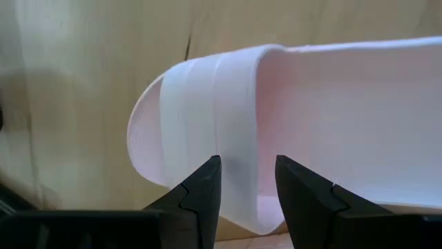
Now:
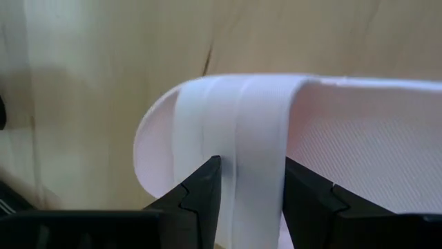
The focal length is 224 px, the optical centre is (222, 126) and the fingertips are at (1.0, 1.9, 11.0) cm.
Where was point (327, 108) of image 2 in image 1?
[292, 75]
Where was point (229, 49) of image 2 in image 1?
[206, 35]
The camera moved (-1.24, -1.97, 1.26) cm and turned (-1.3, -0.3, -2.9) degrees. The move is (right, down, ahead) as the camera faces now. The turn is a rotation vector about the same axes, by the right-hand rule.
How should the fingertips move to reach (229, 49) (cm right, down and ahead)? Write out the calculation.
Same point in image 1: (206, 35)
Lens distortion: small
Without the rotation = (206, 35) rotated by (1.3, 0.3, 2.9) degrees = (212, 28)
Shift in y = 28 - 49 = -21 px
Pixels from centre = 28 - 126 = -98 px
Depth = (focal length * move down - pixels from centre * move ahead) / shift = (224 * (-1.97) - (-98) * 1.26) / (-21) = (-441.28 - (-123.48)) / (-21) = -317.8 / (-21) = 15.1 cm
Right of the camera = (x - centre x) * depth / focal length = (229 - 222) * 15.1 / 224 = 0.5 cm
Down from the camera = (y - centre y) * depth / focal length = (49 - 126) * 15.1 / 224 = -5.2 cm
Offset = (right, down, depth) - fingertips = (0.5, -5.2, 15.1) - (1.0, 1.9, 11.0) = (-0.5, -7.1, 4.1) cm
Between the fingers? no
